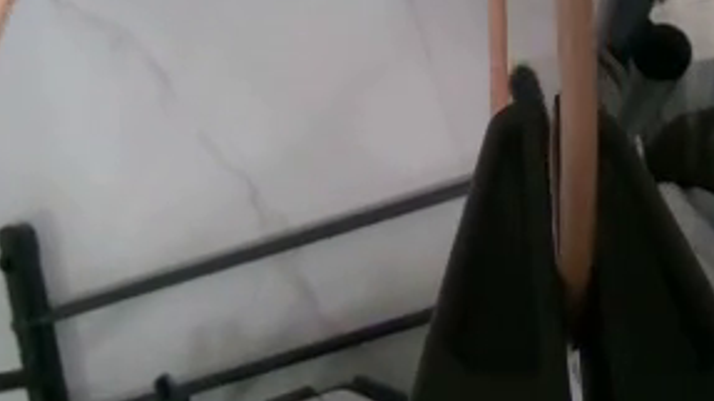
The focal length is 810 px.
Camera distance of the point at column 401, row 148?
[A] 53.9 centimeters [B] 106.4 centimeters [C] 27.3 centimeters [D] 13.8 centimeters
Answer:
B
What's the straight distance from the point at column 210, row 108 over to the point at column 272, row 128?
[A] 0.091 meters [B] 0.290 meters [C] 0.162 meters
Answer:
A
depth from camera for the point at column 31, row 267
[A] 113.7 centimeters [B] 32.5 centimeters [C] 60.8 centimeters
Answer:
A
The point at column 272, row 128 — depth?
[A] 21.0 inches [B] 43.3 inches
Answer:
B
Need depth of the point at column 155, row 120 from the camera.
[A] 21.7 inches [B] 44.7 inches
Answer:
B
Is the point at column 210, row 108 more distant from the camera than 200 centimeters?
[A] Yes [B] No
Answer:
B
